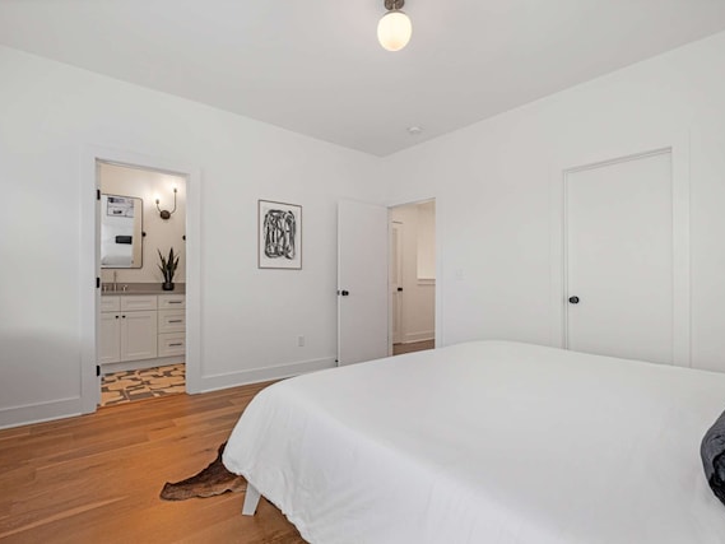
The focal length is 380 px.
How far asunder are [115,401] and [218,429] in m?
1.19

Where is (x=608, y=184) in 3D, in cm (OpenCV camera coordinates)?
(184, -66, 291)

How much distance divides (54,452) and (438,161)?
3895 millimetres

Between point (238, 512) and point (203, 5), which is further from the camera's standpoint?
point (203, 5)

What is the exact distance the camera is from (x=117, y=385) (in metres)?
3.54

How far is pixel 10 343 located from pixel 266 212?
2169mm

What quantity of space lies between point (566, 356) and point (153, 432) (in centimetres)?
255

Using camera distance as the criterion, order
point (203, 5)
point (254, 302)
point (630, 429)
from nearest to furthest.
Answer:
point (630, 429)
point (203, 5)
point (254, 302)

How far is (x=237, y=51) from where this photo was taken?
253 centimetres

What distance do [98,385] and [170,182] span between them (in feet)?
9.40

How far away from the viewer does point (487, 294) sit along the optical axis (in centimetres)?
357

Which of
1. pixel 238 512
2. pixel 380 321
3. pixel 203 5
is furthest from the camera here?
pixel 380 321

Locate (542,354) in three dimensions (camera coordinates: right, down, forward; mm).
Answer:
(983, 454, 2122)

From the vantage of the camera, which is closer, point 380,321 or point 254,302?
point 254,302

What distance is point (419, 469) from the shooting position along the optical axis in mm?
885

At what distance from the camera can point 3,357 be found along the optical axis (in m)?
2.50

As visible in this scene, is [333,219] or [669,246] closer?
[669,246]

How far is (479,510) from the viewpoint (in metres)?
0.75

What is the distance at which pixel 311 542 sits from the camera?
110 centimetres

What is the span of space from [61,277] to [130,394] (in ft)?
3.92

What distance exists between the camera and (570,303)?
3.07m

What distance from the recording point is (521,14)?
2.21 meters

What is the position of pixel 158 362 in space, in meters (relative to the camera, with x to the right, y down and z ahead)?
(-2.33, 1.03, 4.32)
